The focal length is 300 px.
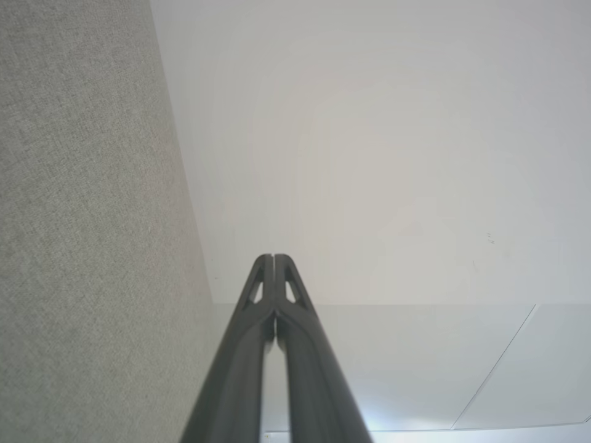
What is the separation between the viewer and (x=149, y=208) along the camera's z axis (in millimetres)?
267

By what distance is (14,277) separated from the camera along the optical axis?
5.27 inches

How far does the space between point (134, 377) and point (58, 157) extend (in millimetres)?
182

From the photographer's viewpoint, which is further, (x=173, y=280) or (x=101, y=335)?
(x=173, y=280)

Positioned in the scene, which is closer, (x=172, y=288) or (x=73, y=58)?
(x=73, y=58)

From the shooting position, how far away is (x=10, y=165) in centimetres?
13.1

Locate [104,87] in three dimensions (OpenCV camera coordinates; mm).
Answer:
(-136, -96, 203)

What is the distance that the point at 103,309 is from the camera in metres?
0.20

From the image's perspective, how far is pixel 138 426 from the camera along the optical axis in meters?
0.25

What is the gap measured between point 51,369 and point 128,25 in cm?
26.3

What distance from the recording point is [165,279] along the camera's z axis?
0.980ft

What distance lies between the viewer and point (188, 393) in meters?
0.37

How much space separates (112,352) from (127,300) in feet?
0.12

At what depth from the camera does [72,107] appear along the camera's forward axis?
171 millimetres

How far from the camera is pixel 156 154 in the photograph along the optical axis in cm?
28.7

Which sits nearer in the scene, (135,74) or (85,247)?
(85,247)

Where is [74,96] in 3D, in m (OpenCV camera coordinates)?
(-0.135, -0.077, 0.173)

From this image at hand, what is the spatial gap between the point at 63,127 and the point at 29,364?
129 mm

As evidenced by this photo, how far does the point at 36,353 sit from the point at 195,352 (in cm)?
27.5

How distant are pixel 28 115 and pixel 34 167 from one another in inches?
1.02

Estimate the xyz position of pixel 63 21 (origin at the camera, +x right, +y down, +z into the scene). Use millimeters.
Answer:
(-136, -118, 161)
